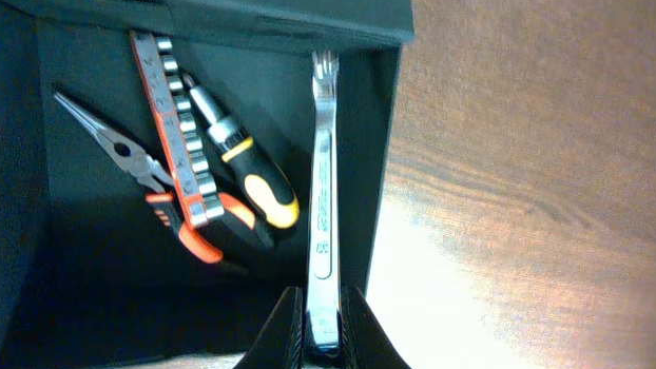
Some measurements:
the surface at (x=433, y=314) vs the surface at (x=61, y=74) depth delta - 14.3cm.
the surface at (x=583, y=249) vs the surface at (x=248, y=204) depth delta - 14.8cm.
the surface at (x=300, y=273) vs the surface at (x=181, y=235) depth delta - 4.9cm.
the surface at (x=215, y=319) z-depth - 22.2cm.
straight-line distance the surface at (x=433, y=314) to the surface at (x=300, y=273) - 15.6cm.
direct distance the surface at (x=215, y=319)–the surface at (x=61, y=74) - 17.7cm.
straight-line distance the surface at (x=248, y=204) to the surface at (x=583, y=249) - 38.5cm.
